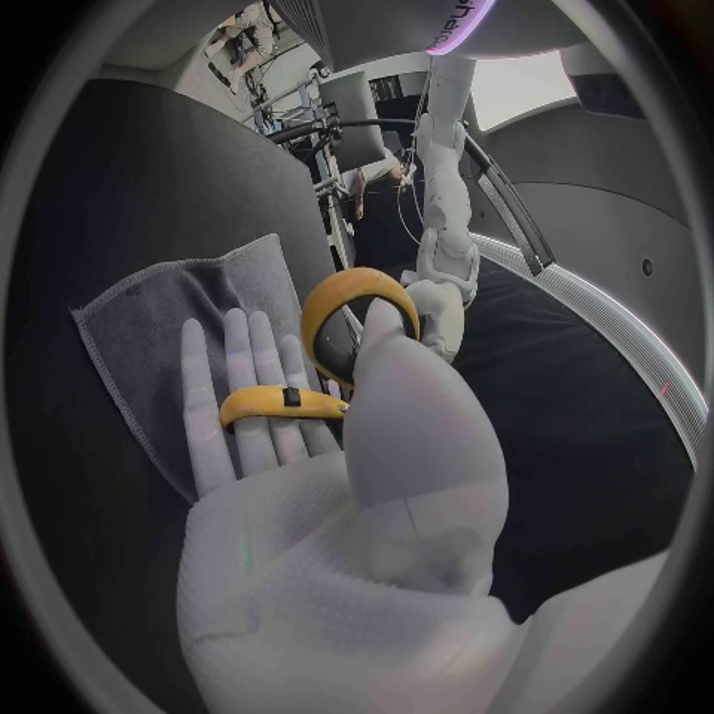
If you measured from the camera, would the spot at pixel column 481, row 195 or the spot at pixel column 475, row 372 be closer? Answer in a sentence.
In this photo, of the spot at pixel column 481, row 195 and the spot at pixel column 475, row 372, the one closer to the camera is the spot at pixel column 475, row 372.

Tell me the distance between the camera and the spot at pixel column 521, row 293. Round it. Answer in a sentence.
The depth at the spot at pixel column 521, row 293 is 1.2 meters.

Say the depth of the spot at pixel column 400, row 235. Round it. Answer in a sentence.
The photo places the spot at pixel column 400, row 235 at a depth of 2.1 meters.

